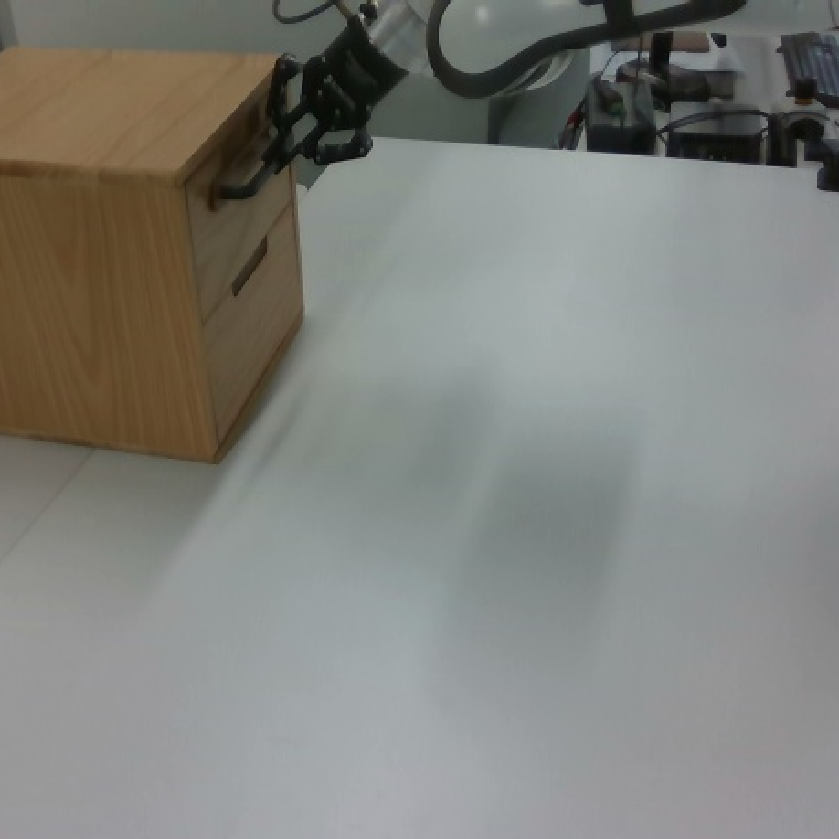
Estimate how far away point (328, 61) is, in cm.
109.2
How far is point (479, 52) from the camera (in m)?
0.92
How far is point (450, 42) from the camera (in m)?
0.93
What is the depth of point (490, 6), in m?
0.91
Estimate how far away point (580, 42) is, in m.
0.90
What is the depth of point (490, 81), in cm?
93.5
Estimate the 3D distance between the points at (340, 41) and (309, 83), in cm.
5.7
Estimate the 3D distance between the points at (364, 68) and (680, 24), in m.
0.31
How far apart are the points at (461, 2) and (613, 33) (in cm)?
12.6
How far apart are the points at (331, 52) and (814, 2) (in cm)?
43.1
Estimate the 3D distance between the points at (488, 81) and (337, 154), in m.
0.25
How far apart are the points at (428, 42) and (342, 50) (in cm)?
14.5
